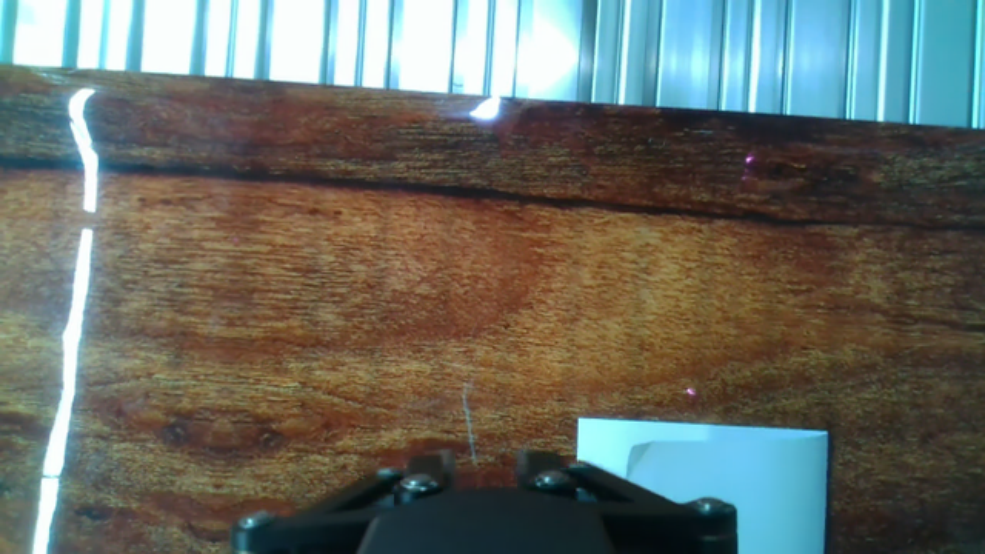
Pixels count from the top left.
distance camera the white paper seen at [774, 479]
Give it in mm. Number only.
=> 424
